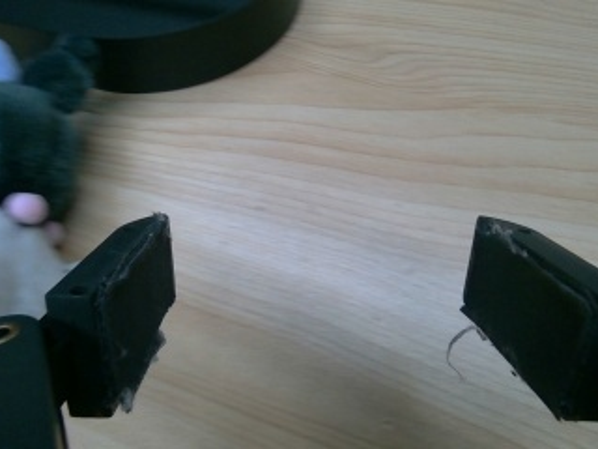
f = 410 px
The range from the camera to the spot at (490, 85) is 7 in.
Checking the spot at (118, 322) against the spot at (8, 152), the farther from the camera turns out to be the spot at (8, 152).
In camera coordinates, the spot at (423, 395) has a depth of 5 in.
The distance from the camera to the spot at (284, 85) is 7 in.
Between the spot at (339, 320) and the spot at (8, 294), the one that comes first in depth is the spot at (8, 294).
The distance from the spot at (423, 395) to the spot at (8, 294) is 5 in.
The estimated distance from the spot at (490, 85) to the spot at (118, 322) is 7 in.
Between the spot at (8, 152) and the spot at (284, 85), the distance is 5 in.
